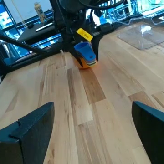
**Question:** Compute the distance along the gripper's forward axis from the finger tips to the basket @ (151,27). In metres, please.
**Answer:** 0.392 m.

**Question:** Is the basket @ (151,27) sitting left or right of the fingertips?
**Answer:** Pretty sure it's right.

